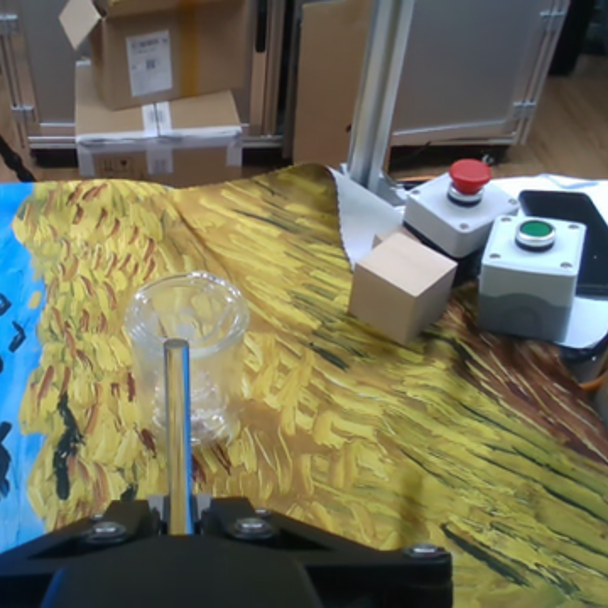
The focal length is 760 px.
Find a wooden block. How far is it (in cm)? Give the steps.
Position in the image: (402, 276)
Edges: (377, 328), (425, 245)
Size in the image = √((425 − 377)² + (328 − 245)²) = 96 px
Real size ≈ 8.0 cm
Depth = focal length × real size / size in the image = 760 × 8.0 / 96 = 63.3 cm
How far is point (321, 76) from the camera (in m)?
1.884
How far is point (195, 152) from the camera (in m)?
1.776
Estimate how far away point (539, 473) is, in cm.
54.6
